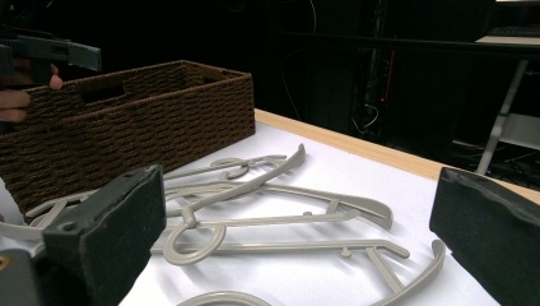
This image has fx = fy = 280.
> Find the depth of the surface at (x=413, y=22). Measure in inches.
53.4
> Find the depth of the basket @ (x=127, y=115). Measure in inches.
15.0
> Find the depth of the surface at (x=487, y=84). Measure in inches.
54.4
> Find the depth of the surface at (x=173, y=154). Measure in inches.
17.9
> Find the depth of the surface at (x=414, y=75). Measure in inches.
57.7
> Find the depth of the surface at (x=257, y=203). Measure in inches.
14.8
